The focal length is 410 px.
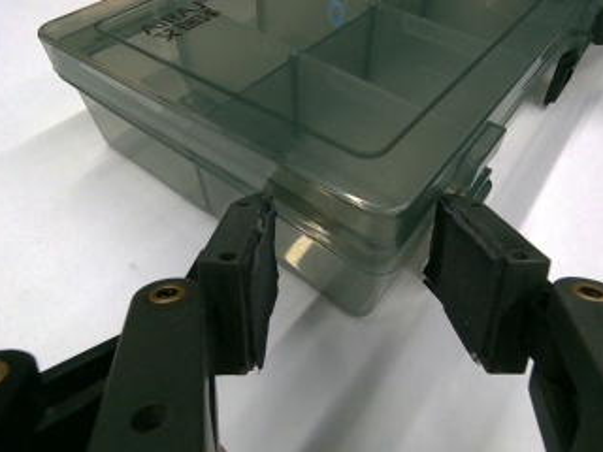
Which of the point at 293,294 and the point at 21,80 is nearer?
the point at 293,294

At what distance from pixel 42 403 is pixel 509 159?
0.171m

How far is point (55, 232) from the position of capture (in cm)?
14.4

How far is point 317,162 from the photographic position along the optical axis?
0.090 meters

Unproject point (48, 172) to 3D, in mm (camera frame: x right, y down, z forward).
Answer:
(-96, -20, 161)

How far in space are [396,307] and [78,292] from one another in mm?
99

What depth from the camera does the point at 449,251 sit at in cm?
9.0

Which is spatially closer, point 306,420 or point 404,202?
point 404,202

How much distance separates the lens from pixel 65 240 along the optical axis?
143mm

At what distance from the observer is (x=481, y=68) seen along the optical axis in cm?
11.7

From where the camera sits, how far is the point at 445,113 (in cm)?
10.1

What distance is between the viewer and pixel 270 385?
11.3 centimetres

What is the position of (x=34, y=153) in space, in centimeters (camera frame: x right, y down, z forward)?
(-10.5, -2.9, 16.8)

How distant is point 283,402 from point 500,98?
0.328 ft

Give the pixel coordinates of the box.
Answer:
(306,104)

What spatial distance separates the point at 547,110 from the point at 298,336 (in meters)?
0.160

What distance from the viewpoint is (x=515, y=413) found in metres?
0.107

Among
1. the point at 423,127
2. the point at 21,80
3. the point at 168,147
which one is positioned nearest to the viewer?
the point at 423,127
